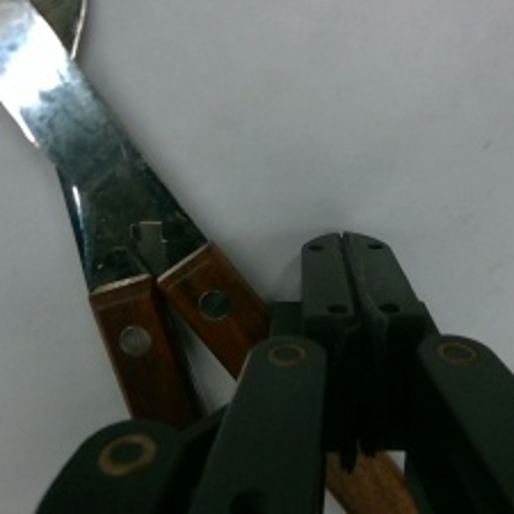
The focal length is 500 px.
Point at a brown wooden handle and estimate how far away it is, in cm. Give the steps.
Position in the image: (145, 350)
Endpoints: (115, 367), (177, 344)
Size in pixels = √((177 - 115)² + (367 - 344)²) = 66 px
Actual size ≈ 1.1 cm
Depth = focal length × actual size / size in pixels = 500 × 1.1 / 66 = 8.3 cm
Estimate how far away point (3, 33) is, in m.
0.088
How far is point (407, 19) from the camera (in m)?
0.103
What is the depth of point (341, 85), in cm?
10.3
